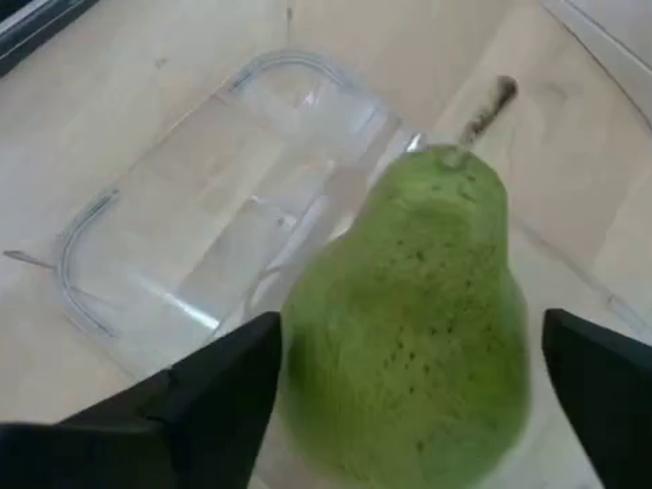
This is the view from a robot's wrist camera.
(1) How far from the camera would you say the point at (351, 337) is?
Solution: 9.8 cm.
(2) Camera distance of the point at (552, 166)?
Solution: 19.3 cm.
(3) is the camera less than 10 cm away from the point at (155, 129)
True or false?
Solution: False.
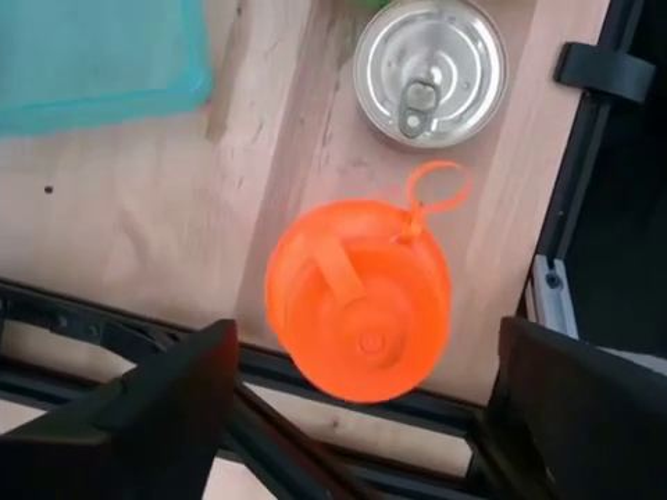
(4) How far from the camera would you say the point at (214, 120) is?
Solution: 30.1 cm.
(5) Camera distance of the point at (246, 70)?
Solution: 29.7 cm.
(6) is the camera less than 50 cm away from the point at (395, 53)
True or false?
Solution: True.
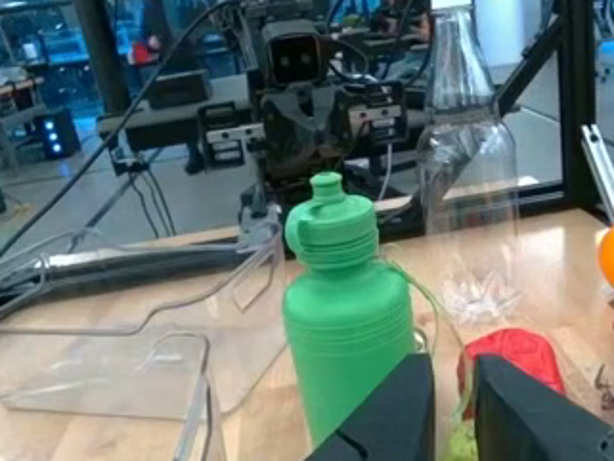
(7) How far from the camera would you say the point at (297, 417) is?
Solution: 46.2 cm.
(8) Camera distance of the point at (592, 358)?
Solution: 45.5 cm.
(9) is the camera less than 36 cm away from the point at (440, 318)
True or false?
Solution: False.
